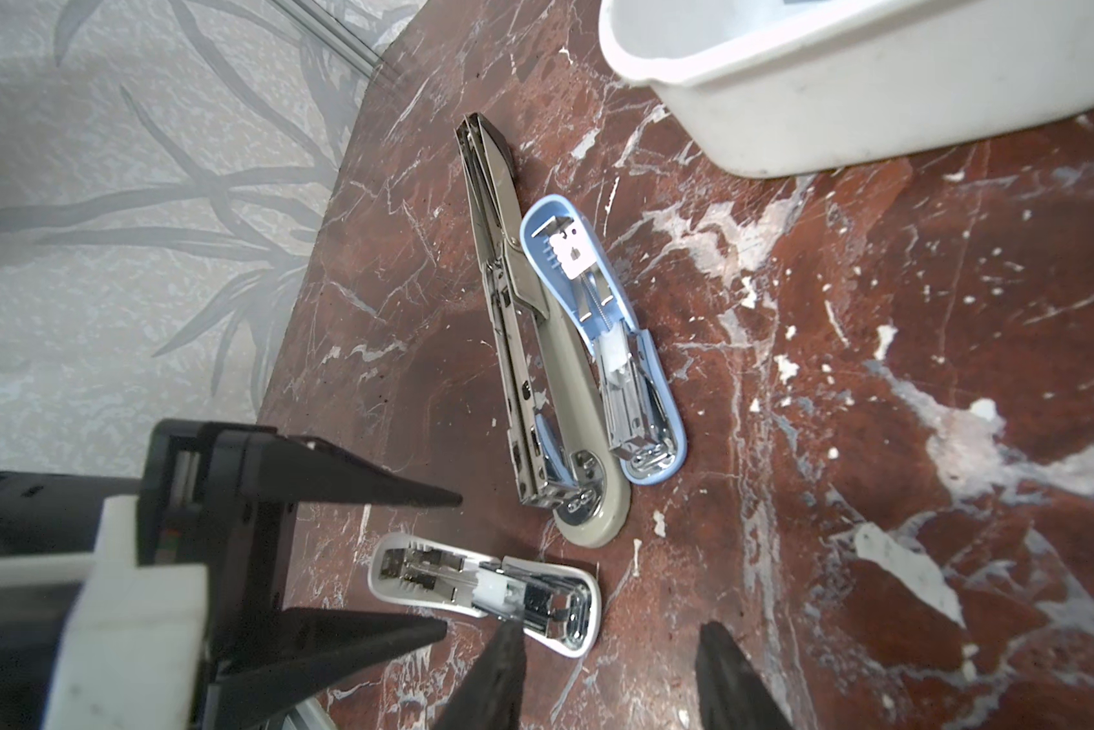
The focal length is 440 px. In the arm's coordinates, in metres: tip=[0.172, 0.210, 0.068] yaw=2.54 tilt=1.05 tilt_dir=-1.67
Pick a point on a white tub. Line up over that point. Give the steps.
White tub: at (799, 87)
Where the gripper would land: (725, 622)
Offset right in the image ~ 0.060 m
Offset up in the image ~ 0.119 m
Image right, in the arm's axes = (cos(yaw), sin(yaw)) = (cos(2.54), sin(2.54)) = (-0.824, 0.566)
Image up, in the arm's axes = (-sin(yaw), cos(yaw)) = (-0.566, -0.824)
Move = offset right * image right + offset up * image up = 0.060 * (-0.824, 0.566) + 0.119 * (-0.566, -0.824) = (-0.117, -0.064) m
New position = tip + move = (0.172, 0.210) + (-0.117, -0.064) = (0.055, 0.146) m
Distance to move = sqrt((-0.117)**2 + (-0.064)**2) = 0.133 m
Lined up to begin with (within 0.02 m)? 0.133 >= 0.02, so no
